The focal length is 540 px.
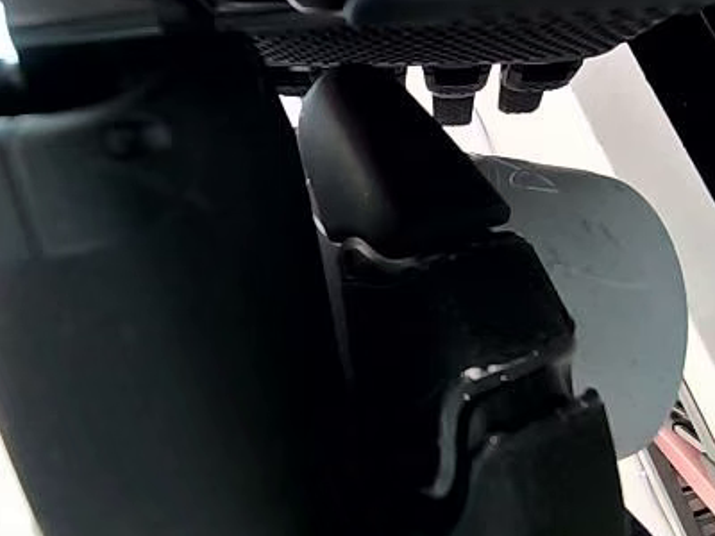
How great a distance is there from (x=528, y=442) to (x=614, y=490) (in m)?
0.014

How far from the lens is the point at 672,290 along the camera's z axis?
0.338 feet

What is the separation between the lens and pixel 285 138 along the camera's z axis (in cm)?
5.7

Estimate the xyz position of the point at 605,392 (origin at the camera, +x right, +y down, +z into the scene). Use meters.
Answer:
(0.046, 0.023, 0.098)

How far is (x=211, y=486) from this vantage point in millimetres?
58

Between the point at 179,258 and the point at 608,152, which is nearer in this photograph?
the point at 179,258

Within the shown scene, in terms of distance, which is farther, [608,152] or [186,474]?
[608,152]

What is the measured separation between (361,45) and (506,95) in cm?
7.1

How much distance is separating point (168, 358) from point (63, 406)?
0.44 inches

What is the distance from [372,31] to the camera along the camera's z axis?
0.220ft

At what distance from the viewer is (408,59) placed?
0.262ft

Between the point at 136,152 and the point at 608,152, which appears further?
the point at 608,152

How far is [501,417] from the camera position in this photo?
0.192 ft

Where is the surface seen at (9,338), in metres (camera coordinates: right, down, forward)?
(-0.032, 0.006, 0.053)

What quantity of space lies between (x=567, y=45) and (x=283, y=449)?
63 millimetres

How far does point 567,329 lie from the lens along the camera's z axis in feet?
0.202

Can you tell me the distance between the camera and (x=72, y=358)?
5.3 cm

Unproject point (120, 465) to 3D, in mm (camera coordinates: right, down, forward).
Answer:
(-23, 19, 57)

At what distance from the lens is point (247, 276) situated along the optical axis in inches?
2.14

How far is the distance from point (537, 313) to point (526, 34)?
37mm
